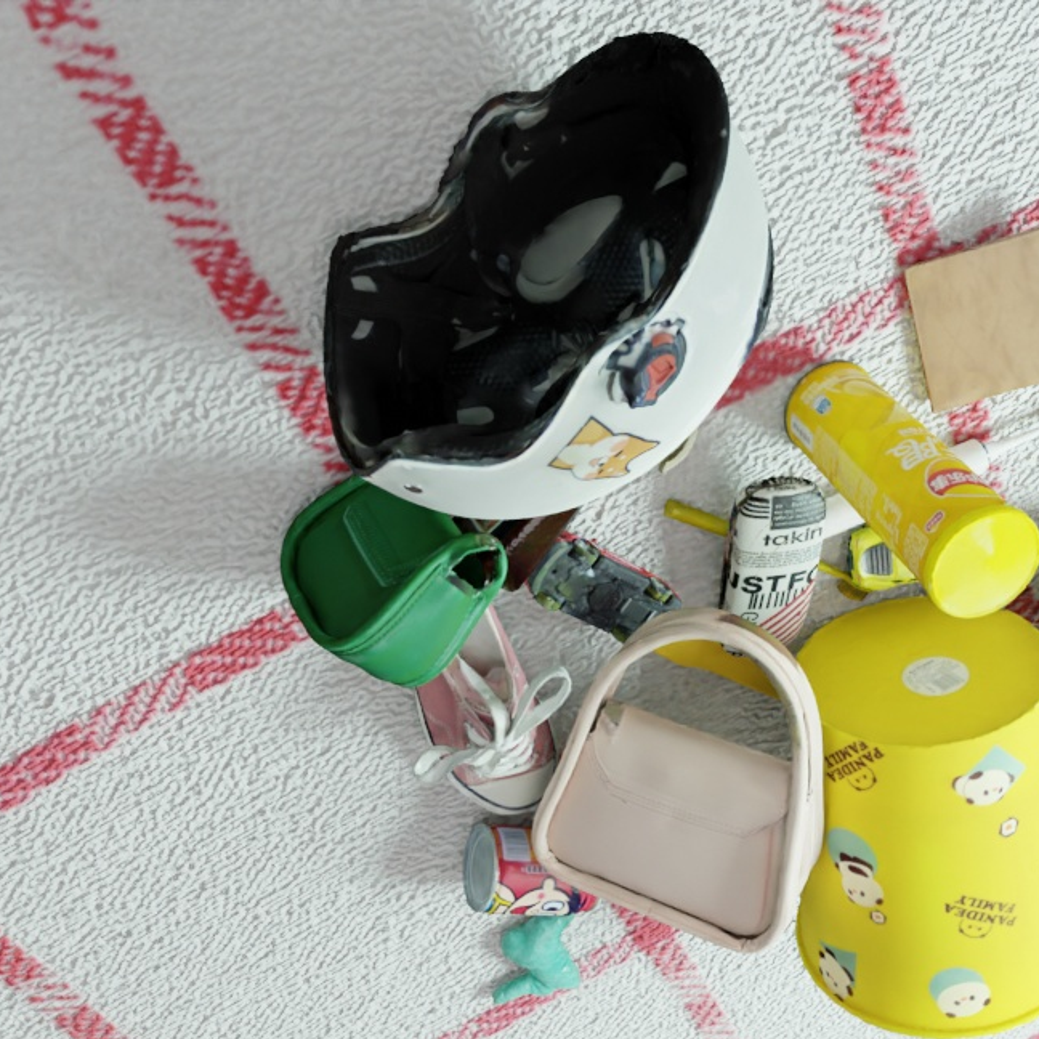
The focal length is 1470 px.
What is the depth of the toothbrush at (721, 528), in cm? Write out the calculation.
Edges: (664, 503), (866, 593)
Actual span parallel to the image plane: about 15.6 cm
Span in pixels = sqrt((866 - 664)^2 + (593 - 503)^2) = 221 px
Depth = focal length * actual span / span in pixels = 1470 * 15.6 / 221 = 103.8 cm
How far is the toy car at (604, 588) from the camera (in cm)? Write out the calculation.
Edges: (554, 543), (676, 608)
Actual span parallel to the image plane: about 9.3 cm
Span in pixels = sqrt((676 - 554)^2 + (608 - 543)^2) = 138 px
Depth = focal length * actual span / span in pixels = 1470 * 9.3 / 138 = 99.1 cm
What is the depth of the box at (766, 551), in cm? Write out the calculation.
Edges: (800, 477), (778, 640)
Actual span parallel to the image plane: about 11.2 cm
Span in pixels = sqrt((800 - 778)^2 + (640 - 477)^2) = 164 px
Depth = focal length * actual span / span in pixels = 1470 * 11.2 / 164 = 100.4 cm
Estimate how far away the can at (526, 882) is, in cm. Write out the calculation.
Edges: (466, 899), (596, 899)
Actual span parallel to the image plane: about 9.7 cm
Span in pixels = 596 - 466 = 130 px
Depth = focal length * actual span / span in pixels = 1470 * 9.7 / 130 = 109.7 cm
